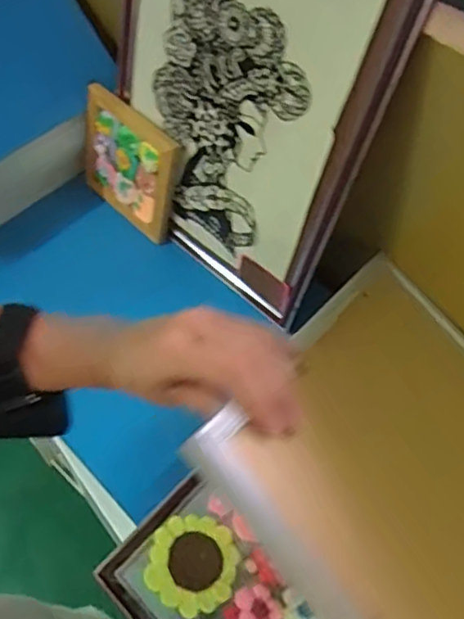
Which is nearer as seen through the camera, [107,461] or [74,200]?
[107,461]

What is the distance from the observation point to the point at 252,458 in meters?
0.669

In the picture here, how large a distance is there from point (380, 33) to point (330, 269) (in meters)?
0.242

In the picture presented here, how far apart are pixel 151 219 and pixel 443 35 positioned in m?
0.415

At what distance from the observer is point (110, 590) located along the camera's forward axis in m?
0.544

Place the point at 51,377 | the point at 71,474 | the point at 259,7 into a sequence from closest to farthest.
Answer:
the point at 51,377, the point at 259,7, the point at 71,474

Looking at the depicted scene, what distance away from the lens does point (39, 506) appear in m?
1.295

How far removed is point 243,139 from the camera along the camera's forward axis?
23.57 inches

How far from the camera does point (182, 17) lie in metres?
0.565

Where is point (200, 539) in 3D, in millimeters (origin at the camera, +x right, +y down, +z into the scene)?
(-30, 207, 561)

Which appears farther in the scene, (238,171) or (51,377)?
(238,171)

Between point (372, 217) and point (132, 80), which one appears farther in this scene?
point (132, 80)

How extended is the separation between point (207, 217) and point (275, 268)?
0.109 m

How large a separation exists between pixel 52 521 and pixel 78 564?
0.342 ft

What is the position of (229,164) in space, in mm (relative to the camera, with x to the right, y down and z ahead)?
(-3, -155, 628)

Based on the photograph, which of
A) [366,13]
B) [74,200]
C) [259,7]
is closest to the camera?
[366,13]

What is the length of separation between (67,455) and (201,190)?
2.738 feet

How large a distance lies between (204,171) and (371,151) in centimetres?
20.9

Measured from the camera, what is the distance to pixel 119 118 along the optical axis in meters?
0.706

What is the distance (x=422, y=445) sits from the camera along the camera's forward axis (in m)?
0.660

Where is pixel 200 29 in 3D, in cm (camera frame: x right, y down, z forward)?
(-3.0, -27.3, 55.9)

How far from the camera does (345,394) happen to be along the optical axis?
2.215 ft

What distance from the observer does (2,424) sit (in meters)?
0.422
